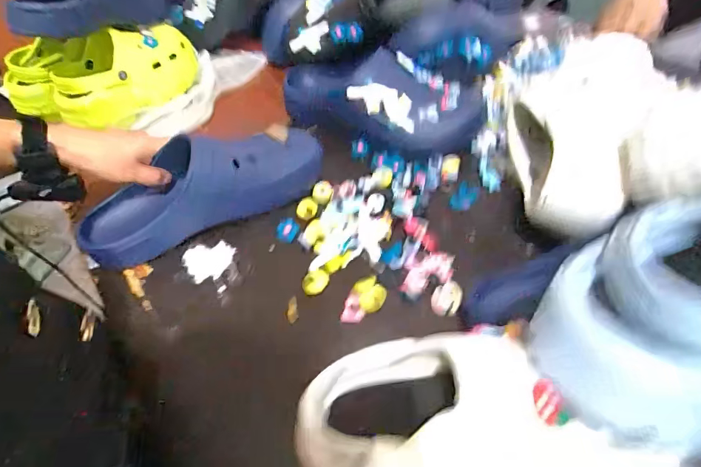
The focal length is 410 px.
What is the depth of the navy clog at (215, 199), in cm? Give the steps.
Endpoints: (77, 241), (319, 142)
Actual size ≈ 31.9 cm
Apparent size = √((319 − 77)² + (241 − 142)²) = 261 px
Depth = focal length × actual size / apparent size = 410 × 31.9 / 261 = 50.1 cm
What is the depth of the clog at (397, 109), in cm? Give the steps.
Endpoints: (286, 71), (481, 127)
Actual size ≈ 29.0 cm
Apparent size = √((481 − 286)² + (127 − 71)²) = 203 px
Depth = focal length × actual size / apparent size = 410 × 29.0 / 203 = 58.6 cm
